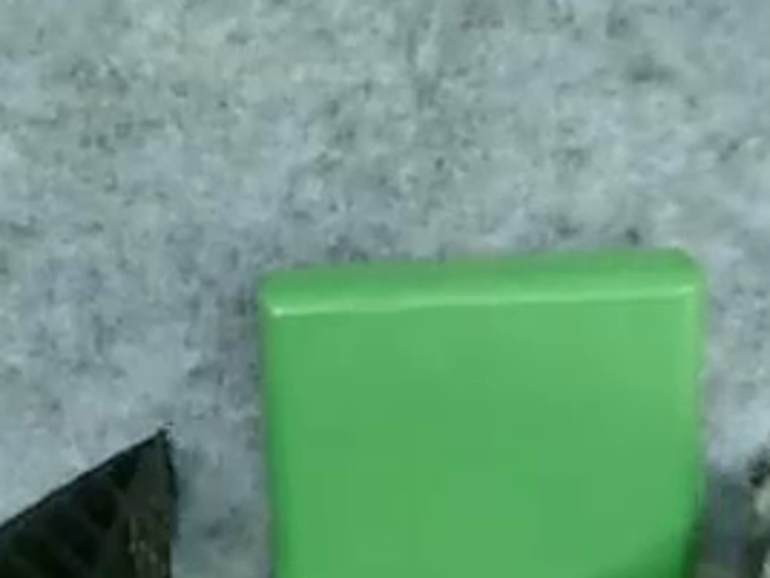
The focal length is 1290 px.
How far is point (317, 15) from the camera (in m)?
0.105
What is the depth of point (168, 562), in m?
0.117
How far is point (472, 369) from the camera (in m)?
0.104
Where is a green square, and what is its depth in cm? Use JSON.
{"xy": [481, 418], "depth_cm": 10.5}
